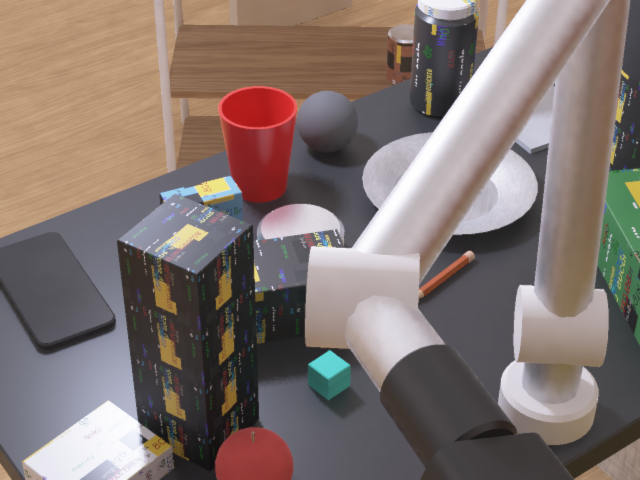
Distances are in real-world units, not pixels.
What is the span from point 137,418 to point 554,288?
36.9 centimetres

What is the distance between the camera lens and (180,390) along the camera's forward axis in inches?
39.64

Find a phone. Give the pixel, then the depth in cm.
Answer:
(52,291), 120.9 cm

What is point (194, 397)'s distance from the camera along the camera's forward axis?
1001mm

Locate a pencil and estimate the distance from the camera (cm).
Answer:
[446,274], 123.3 cm

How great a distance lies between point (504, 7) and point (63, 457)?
1677mm

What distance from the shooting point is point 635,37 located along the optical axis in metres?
1.21

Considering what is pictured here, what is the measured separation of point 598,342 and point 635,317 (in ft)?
0.58

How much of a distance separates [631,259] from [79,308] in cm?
50.9

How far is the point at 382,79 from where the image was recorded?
2.65 m

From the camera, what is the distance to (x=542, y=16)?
0.86m

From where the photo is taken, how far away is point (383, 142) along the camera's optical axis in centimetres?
142.3

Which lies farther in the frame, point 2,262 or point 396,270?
point 2,262

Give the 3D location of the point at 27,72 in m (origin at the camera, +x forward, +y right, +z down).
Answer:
(3.154, -0.719, -0.412)

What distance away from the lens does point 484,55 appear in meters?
1.57

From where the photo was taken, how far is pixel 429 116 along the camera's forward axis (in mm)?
1465

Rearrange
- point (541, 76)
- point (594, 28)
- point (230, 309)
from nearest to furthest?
point (541, 76) → point (594, 28) → point (230, 309)

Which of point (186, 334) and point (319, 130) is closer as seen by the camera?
point (186, 334)

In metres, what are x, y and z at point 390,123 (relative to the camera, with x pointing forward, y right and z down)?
(1.453, 0.080, -0.132)
